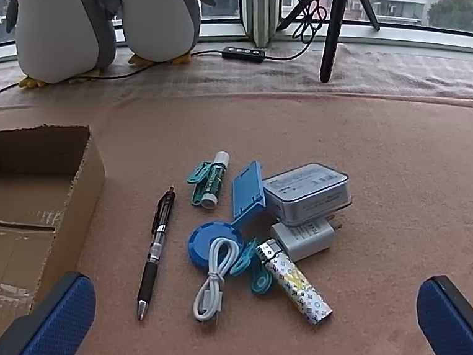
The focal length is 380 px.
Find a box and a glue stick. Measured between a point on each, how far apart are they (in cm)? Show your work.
Box: pixel (309, 192), depth ≈ 32.2 cm
Glue stick: pixel (219, 167), depth ≈ 40.0 cm
Gap in the image plane ≈ 8.5 cm
Depth gap = 40.0 - 32.2 = 7.8 cm
Straight-line distance = √(gap in the image plane² + depth gap²) = √(8.5² + 7.8²) = 11.5 cm
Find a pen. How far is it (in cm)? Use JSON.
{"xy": [160, 220], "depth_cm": 35.5}
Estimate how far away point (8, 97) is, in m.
0.551
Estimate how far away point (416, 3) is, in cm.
64.4
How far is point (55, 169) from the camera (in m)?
0.403
